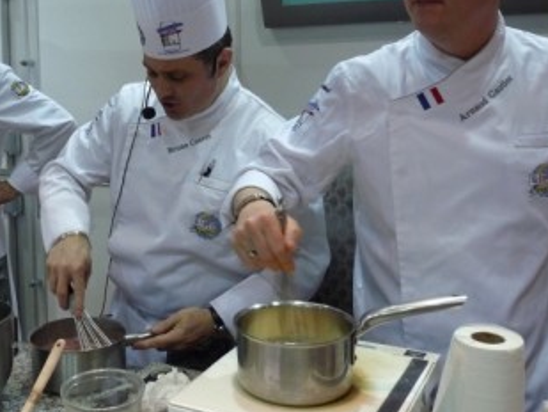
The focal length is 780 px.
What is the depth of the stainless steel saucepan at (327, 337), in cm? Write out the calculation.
Endpoints: (241, 311), (464, 303)
Real size ~ 25.9 cm
Apparent size = sqrt((464 - 241)**2 + (311 - 303)**2) = 223 px
Distance = focal length * real size / apparent size = 780 * 25.9 / 223 = 90.6 cm
